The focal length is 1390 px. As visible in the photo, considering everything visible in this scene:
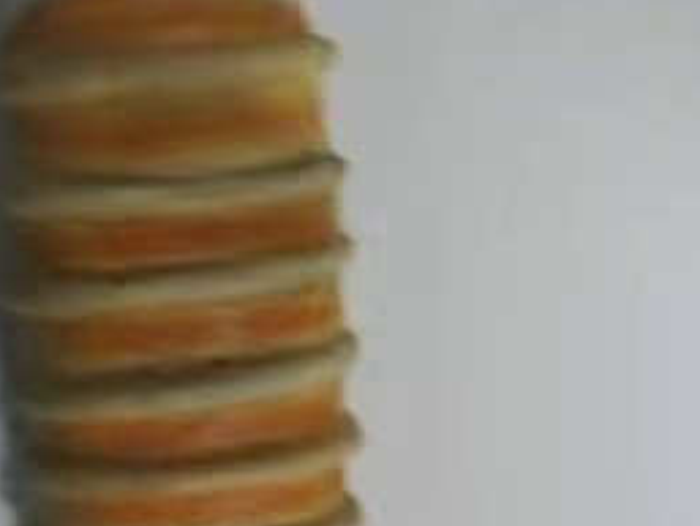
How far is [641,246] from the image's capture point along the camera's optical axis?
0.240 meters

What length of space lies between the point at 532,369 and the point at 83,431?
77 millimetres

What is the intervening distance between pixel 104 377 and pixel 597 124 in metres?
0.093

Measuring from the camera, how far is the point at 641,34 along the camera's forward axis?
0.236m

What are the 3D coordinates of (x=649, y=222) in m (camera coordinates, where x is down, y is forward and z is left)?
(-0.007, 0.240, -0.051)

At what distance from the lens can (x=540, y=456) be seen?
0.808ft

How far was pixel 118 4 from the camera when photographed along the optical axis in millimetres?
217

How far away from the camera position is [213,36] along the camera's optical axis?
21.7 centimetres

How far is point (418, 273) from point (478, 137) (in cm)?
2.6

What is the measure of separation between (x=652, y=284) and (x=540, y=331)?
0.81 inches

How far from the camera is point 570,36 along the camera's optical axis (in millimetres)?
235

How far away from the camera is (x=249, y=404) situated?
0.740 ft

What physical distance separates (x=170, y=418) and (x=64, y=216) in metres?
0.037

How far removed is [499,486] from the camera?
0.807 feet

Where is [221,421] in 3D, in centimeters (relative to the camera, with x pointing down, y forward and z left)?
(2.6, 22.6, 2.1)

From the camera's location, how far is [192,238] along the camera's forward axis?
221 millimetres

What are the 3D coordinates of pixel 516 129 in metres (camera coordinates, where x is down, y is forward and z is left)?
(-0.023, 0.237, -0.028)

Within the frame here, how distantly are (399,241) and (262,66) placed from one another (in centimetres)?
4.1
